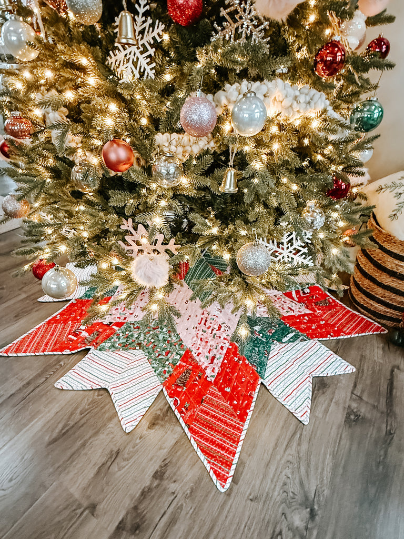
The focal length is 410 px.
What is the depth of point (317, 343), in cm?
119.1
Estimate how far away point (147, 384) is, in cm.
105.4
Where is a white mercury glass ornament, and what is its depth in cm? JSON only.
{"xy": [249, 114], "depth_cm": 69.3}
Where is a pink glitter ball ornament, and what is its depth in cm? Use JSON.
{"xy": [198, 116], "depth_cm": 70.2}
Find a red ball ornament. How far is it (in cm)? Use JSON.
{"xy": [330, 59], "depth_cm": 72.3}
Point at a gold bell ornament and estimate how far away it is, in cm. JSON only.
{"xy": [230, 177], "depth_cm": 80.9}
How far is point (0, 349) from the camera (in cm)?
115.0
